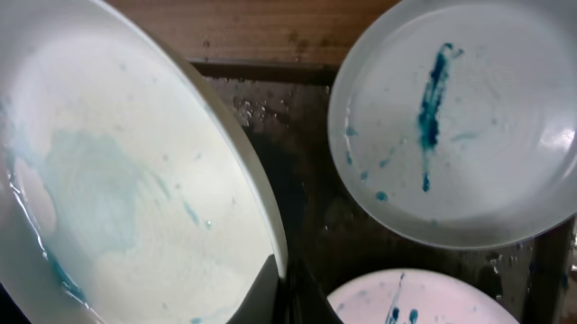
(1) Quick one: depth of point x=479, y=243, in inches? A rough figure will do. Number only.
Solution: 9
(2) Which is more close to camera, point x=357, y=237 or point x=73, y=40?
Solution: point x=73, y=40
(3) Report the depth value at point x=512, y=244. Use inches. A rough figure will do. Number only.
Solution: 9
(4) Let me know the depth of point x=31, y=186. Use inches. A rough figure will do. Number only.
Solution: 6
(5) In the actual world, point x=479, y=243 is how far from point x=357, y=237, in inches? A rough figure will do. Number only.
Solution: 4
